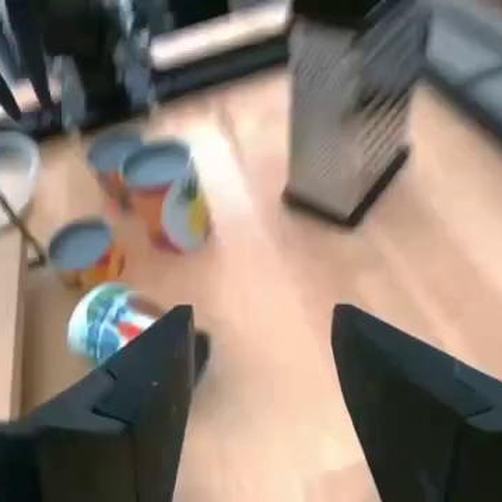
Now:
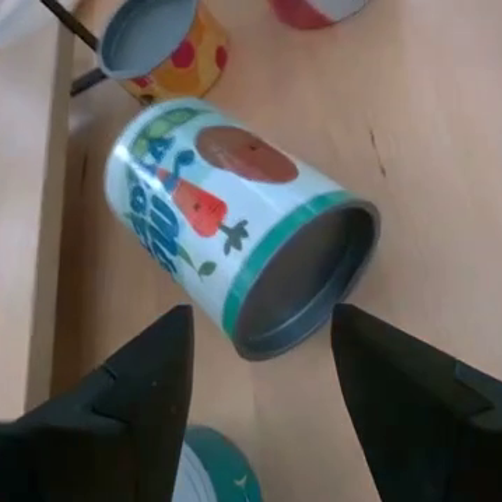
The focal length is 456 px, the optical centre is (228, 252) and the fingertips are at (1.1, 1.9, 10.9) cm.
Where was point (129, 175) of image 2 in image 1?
[88, 318]
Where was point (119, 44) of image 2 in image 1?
[58, 249]
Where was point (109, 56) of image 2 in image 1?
[52, 255]
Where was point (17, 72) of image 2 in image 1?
out of view
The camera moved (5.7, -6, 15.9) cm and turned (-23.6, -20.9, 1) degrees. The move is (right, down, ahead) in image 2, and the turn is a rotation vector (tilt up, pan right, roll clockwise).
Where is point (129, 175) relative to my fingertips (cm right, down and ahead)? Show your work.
Same point in image 1: (88, 318)
Lens distortion: small
With the camera's turn undone = (88, 318) rotated by (23.6, 20.9, -1) degrees = (259, 127)
Disparity in x = 259 − 129 = 130 px
Pixels from centre = 259 − 228 = 31 px
Depth = (focal length × move right − pixels from centre × move ahead) ÷ disparity = (456 × 5.7 − 31 × 15.9) ÷ 130 = (2599.2 − 492.9) ÷ 130 = 2106.3 ÷ 130 = 16.2 cm
Right of the camera = (x − centre x) × depth ÷ focal length = (129 − 228) × 16.2 ÷ 456 = -3.5 cm
Down from the camera = (y − centre y) × depth ÷ focal length = (175 − 252) × 16.2 ÷ 456 = -2.7 cm
From the fingertips = (right, down, depth) − fingertips = (-3.5, -2.7, 16.2) − (1.1, 1.9, 10.9) = (-4.6, -4.6, 5.3) cm
Would the fingertips close on that exact spot? no
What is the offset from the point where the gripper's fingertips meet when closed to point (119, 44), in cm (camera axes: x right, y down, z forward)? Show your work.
Same point in image 1: (58, 249)
Lens distortion: small
With the camera's turn undone = (58, 249) rotated by (23.6, 20.9, -1) degrees = (225, 56)
Disparity in x = 225 − 119 = 106 px
Pixels from centre = 225 − 228 = -3 px
Depth = (focal length × move right − pixels from centre × move ahead) ÷ disparity = (456 × 5.7 − (-3) × 15.9) ÷ 106 = (2599.2 − (-47.7)) ÷ 106 = 2646.9 ÷ 106 = 25.0 cm
Right of the camera = (x − centre x) × depth ÷ focal length = (119 − 228) × 25.0 ÷ 456 = -6.0 cm
Down from the camera = (y − centre y) × depth ÷ focal length = (44 − 252) × 25.0 ÷ 456 = -11.4 cm
From the fingertips = (right, down, depth) − fingertips = (-6.0, -11.4, 25.0) − (1.1, 1.9, 10.9) = (-7.1, -13.3, 14.1) cm
Would the fingertips close on that exact spot? no
